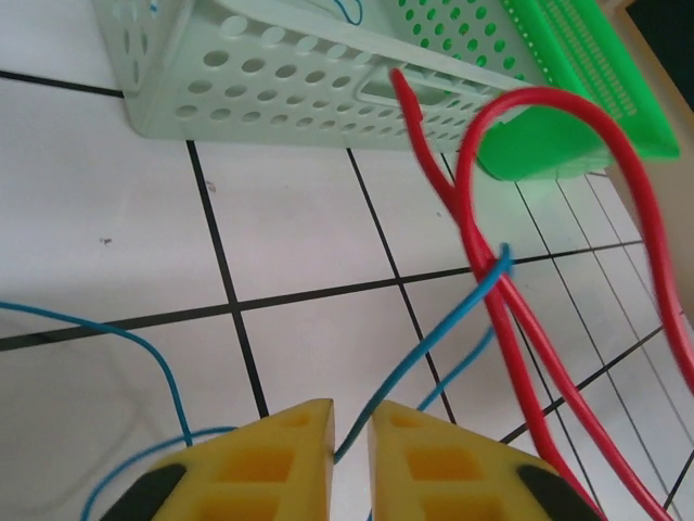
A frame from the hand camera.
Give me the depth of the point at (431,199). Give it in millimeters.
290 mm
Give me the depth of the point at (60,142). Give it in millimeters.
156 mm
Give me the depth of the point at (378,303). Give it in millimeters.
221 mm
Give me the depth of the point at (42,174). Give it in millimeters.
148 mm
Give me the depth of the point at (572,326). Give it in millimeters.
339 mm
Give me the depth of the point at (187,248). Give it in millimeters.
169 mm
